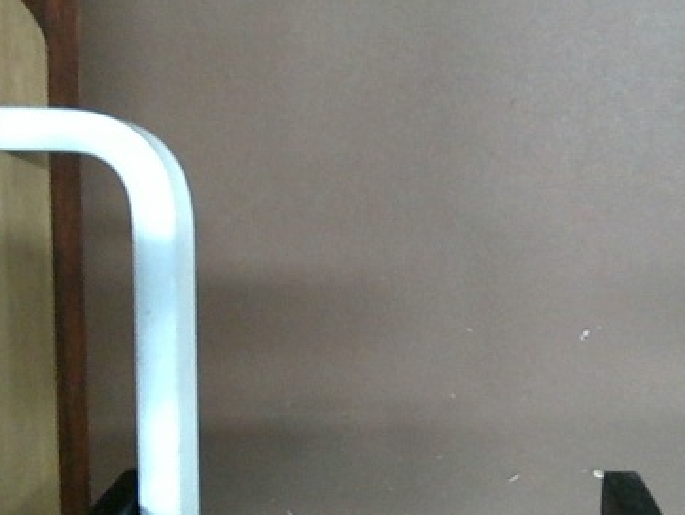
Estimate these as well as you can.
please estimate depth for the handle bar near (163,411)
[m]

0.134

Does the spot at pixel (682,392) fall at a range of less than 0.6 m from the camera?

Yep

How far apart, point to point, are the spot at pixel (474,322) and the handle bar near (163,411) (m)?

0.165

Give the 3D distance separating the spot at pixel (354,419) and the spot at pixel (682,392). [m]

0.126

Determine the distance from the spot at pixel (40,116) to the spot at pixel (239,493). [m]

0.199

Find the distance between the spot at pixel (239,493) and the camera. [m]

0.296

Is the spot at pixel (655,137) less than 0.5 m from the camera?

Yep

Give the depth of the spot at pixel (474,322) relative to the camera. [m]

0.277

